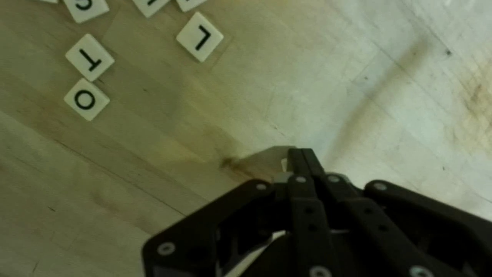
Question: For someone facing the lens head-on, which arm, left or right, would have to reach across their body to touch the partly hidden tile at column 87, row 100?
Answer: left

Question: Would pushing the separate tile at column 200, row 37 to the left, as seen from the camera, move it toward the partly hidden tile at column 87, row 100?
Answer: yes

